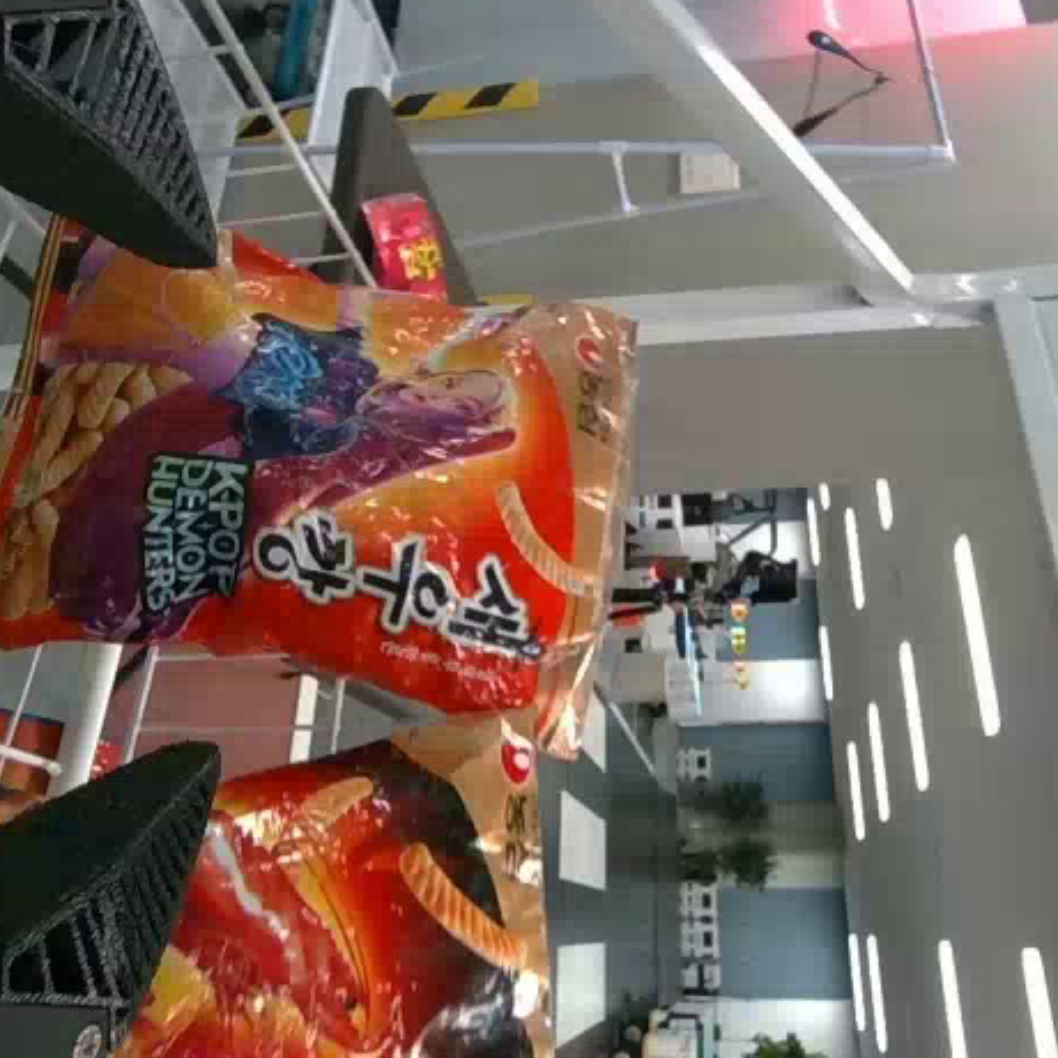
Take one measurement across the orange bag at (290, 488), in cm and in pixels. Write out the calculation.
Actual size ≈ 13.2 cm
Endpoints: (265, 652), (323, 284)
Size in pixels = √((323 - 265)² + (652 - 284)²) = 373 px
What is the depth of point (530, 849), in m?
0.28
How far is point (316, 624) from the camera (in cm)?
28.4
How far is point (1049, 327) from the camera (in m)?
0.33
